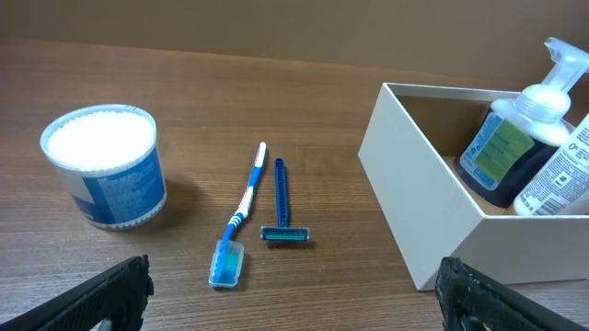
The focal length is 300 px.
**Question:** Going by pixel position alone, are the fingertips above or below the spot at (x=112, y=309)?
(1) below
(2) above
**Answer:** 2

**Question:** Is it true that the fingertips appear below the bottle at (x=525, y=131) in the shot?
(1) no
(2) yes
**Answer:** 2

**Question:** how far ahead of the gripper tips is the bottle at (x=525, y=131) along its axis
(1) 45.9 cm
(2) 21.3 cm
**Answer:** 2

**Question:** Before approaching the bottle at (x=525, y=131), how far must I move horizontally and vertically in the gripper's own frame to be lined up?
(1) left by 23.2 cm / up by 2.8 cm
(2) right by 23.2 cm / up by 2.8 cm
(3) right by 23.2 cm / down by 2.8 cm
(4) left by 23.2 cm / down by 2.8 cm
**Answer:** 3

